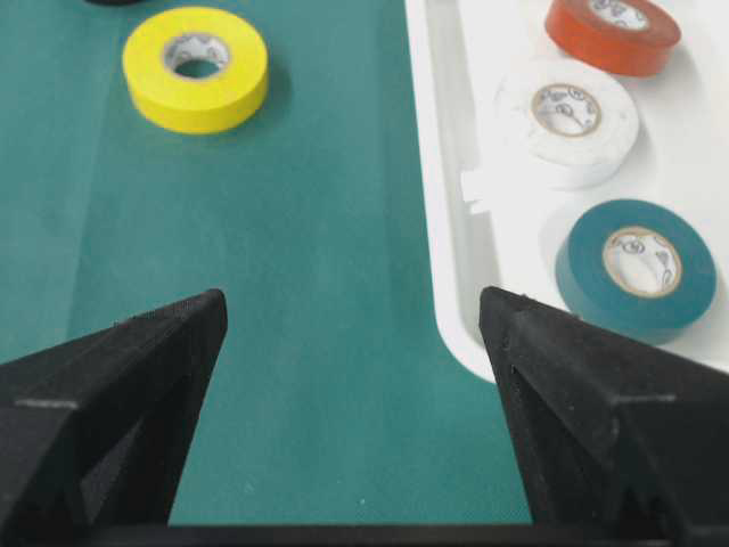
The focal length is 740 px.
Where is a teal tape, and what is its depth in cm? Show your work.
Position in the image: (594, 295)
Endpoints: (564, 244), (713, 294)
Apparent size = sqrt((713 - 564)^2 + (294 - 244)^2) = 157 px
Physical size ≈ 7.1 cm
Depth = focal length * physical size / apparent size = 740 * 7.1 / 157 = 33.5 cm
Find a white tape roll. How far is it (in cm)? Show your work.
Position in the image: (567, 119)
Endpoints: (498, 124), (639, 124)
Apparent size = 639 - 498 = 141 px
Physical size ≈ 7.5 cm
Depth = focal length * physical size / apparent size = 740 * 7.5 / 141 = 39.4 cm
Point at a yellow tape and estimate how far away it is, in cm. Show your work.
Position in the image: (213, 103)
Endpoints: (124, 70), (267, 70)
Apparent size = 267 - 124 = 143 px
Physical size ≈ 7.2 cm
Depth = focal length * physical size / apparent size = 740 * 7.2 / 143 = 37.3 cm
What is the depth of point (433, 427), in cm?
31.5
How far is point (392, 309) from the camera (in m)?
0.341
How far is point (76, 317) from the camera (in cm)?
32.5
